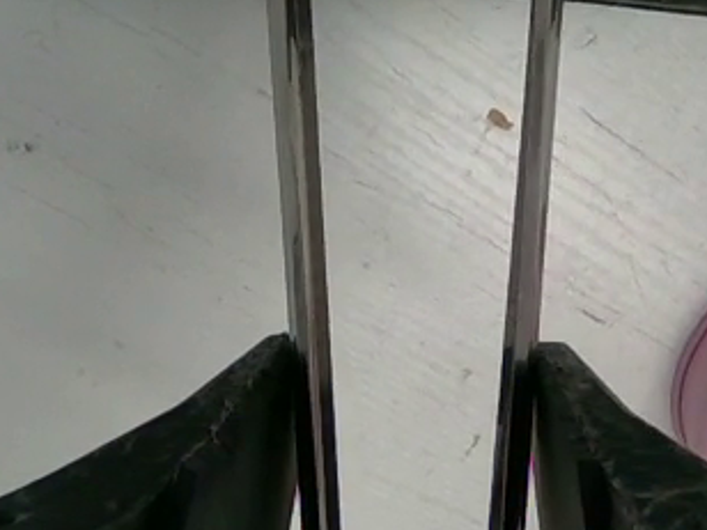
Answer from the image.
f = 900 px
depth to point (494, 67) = 9 in
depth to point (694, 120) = 9 in
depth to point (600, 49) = 8 in
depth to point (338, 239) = 10 in
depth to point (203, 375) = 11 in
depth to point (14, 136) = 9 in
